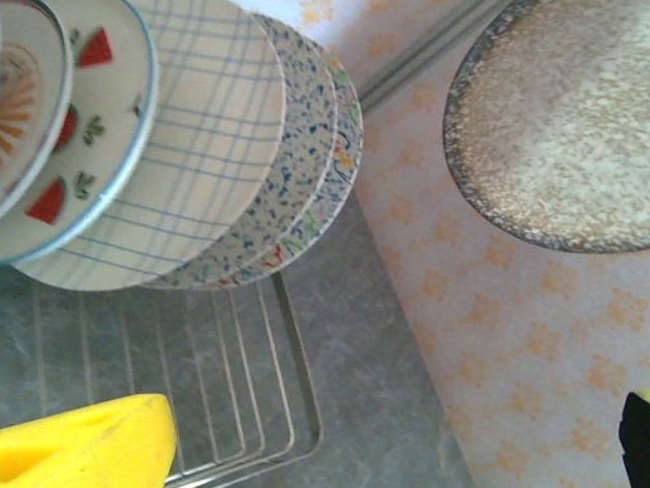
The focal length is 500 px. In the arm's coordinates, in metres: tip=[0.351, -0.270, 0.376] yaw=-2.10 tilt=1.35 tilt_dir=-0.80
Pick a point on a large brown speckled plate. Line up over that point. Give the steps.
Large brown speckled plate: at (619, 119)
Spot straight below the gripper: left of the picture
Offset right in the picture ~ 0.198 m
Offset up in the picture ~ 0.279 m
Picture right, in the arm's axes = (cos(yaw), sin(yaw)) = (cos(-2.10), sin(-2.10)) = (-0.505, -0.863)
Picture up, in the arm's axes = (-sin(yaw), cos(yaw)) = (0.863, -0.505)
Move = offset right * picture right + offset up * picture up = 0.198 * (-0.505, -0.863) + 0.279 * (0.863, -0.505) = (0.141, -0.312) m
Target = tip + move = (0.351, -0.270) + (0.141, -0.312) = (0.492, -0.582) m
Length of the move = sqrt(0.141**2 + (-0.312)**2) = 0.342 m
Lined up before moving (within 0.02 m)? 0.342 >= 0.02, so no
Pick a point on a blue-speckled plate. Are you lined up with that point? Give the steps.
Blue-speckled plate: at (299, 171)
Spot straight below the gripper: left of the picture
Offset right in the picture ~ 0.066 m
Offset up in the picture ~ 0.261 m
Picture right, in the arm's axes = (cos(yaw), sin(yaw)) = (cos(-2.10), sin(-2.10)) = (-0.505, -0.863)
Picture up, in the arm's axes = (-sin(yaw), cos(yaw)) = (0.863, -0.505)
Move = offset right * picture right + offset up * picture up = 0.066 * (-0.505, -0.863) + 0.261 * (0.863, -0.505) = (0.192, -0.189) m
Target = tip + move = (0.351, -0.270) + (0.192, -0.189) = (0.543, -0.459) m
Length of the move = sqrt(0.192**2 + (-0.189)**2) = 0.269 m
Lined up (within 0.02 m)? 0.269 >= 0.02, so no
